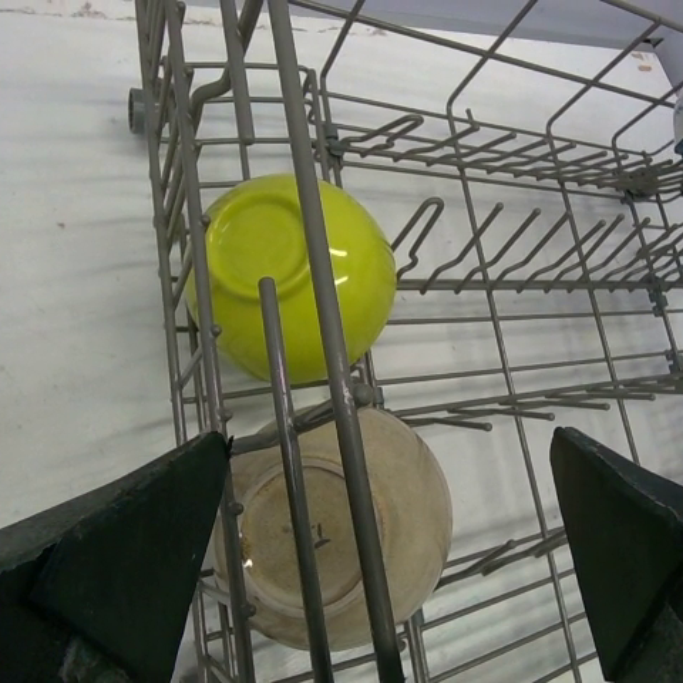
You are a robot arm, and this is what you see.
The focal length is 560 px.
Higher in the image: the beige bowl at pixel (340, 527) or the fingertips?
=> The fingertips
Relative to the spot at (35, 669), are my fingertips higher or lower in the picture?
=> Higher
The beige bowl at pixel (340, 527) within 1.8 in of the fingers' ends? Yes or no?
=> No
